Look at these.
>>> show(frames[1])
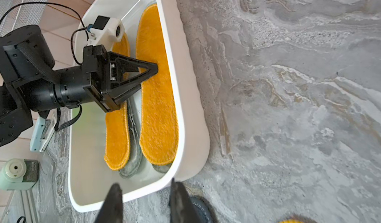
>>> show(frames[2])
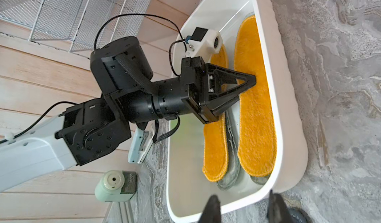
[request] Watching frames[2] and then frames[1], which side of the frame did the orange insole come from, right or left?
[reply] right
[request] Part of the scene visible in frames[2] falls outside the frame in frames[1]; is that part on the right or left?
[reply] left
